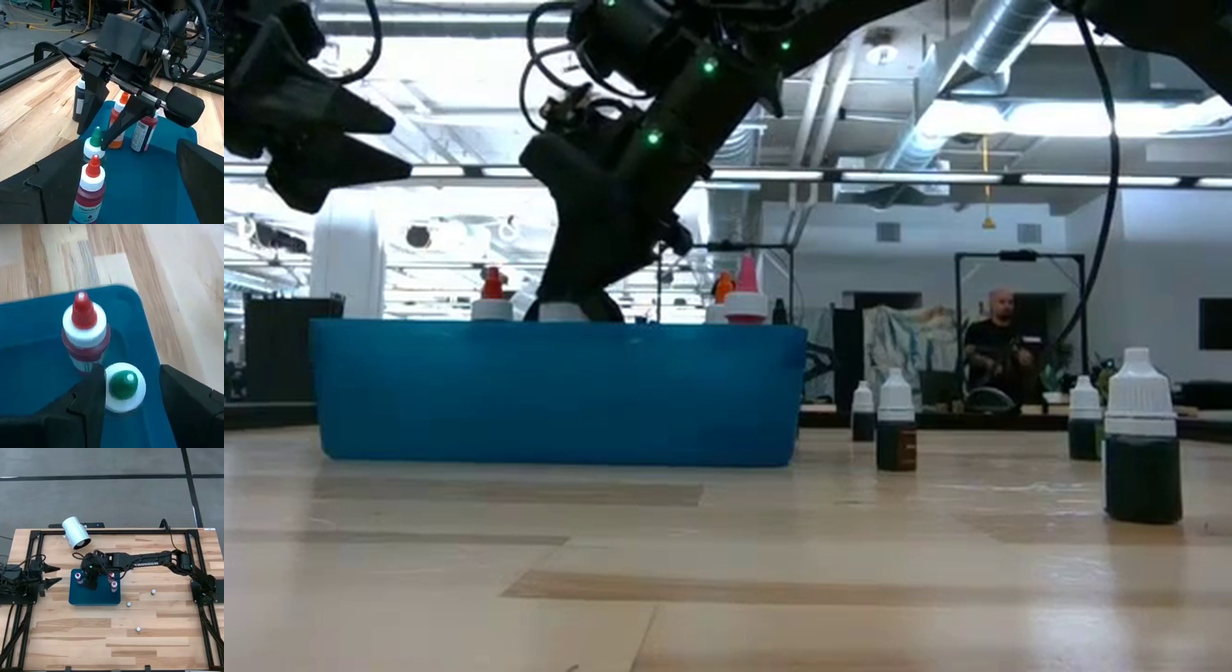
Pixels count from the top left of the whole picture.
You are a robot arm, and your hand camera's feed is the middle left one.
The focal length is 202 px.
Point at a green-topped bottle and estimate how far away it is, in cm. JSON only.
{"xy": [124, 384], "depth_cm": 10.5}
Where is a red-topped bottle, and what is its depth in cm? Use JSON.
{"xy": [83, 330], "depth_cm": 12.0}
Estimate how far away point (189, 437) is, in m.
0.074
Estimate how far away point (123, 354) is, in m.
0.220
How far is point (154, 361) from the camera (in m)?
0.154
